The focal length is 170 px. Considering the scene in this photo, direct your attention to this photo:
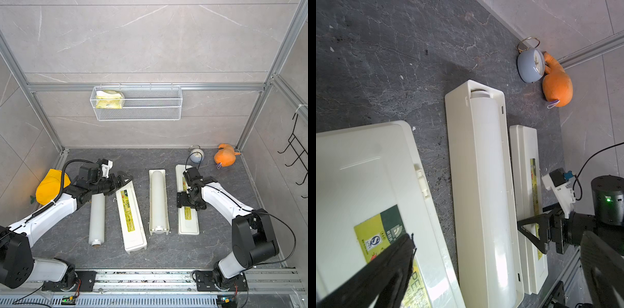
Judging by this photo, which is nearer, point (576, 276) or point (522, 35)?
point (522, 35)

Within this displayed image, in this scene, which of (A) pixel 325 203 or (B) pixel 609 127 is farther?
(B) pixel 609 127

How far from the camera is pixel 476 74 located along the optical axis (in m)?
0.358

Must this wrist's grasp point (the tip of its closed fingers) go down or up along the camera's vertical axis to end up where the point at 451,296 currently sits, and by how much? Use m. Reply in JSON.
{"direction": "down", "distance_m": 0.086}

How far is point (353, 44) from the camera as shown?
22.5 cm

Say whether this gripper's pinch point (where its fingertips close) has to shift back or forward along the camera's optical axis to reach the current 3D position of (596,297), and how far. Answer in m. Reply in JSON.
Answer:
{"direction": "back", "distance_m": 0.020}

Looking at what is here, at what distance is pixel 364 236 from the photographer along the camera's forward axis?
5.44 inches

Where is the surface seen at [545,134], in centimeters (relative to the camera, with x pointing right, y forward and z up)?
(26.7, 56.4, 6.5)

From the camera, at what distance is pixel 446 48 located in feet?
1.033

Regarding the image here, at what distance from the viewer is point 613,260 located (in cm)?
6.5

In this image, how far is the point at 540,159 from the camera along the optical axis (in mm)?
521

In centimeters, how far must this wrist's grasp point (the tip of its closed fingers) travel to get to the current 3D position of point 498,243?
18.0

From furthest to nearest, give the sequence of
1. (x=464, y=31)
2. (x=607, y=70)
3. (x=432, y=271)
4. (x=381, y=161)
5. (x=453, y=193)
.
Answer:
(x=607, y=70) > (x=464, y=31) > (x=453, y=193) > (x=432, y=271) > (x=381, y=161)

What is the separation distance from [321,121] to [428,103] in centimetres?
12.5

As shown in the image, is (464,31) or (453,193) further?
(464,31)

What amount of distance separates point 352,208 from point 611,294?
0.521 ft

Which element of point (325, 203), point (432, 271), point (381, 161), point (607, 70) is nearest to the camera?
point (325, 203)

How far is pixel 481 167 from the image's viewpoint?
0.249 m

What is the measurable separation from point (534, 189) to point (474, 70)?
0.905ft

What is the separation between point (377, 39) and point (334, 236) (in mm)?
224

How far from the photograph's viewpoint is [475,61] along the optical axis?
0.361 m

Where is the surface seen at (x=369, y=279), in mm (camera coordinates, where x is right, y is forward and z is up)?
(-36, 73, -44)

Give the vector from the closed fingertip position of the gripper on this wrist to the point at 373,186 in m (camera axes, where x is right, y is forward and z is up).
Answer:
(-0.086, 0.048, 0.025)

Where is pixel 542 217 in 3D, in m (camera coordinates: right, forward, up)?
(0.141, 0.315, -0.113)

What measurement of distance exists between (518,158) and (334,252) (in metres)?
0.316

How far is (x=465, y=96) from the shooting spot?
0.259 meters
